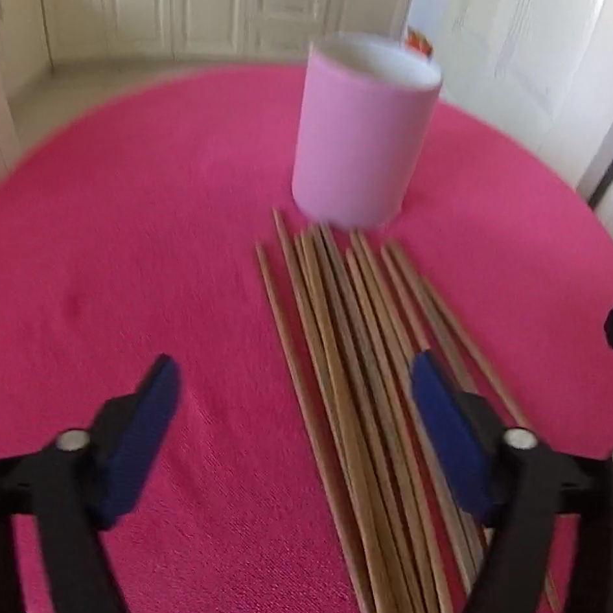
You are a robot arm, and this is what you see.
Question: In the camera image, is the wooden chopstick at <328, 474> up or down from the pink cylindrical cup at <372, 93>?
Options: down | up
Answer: down

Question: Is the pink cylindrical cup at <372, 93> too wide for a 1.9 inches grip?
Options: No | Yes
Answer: Yes

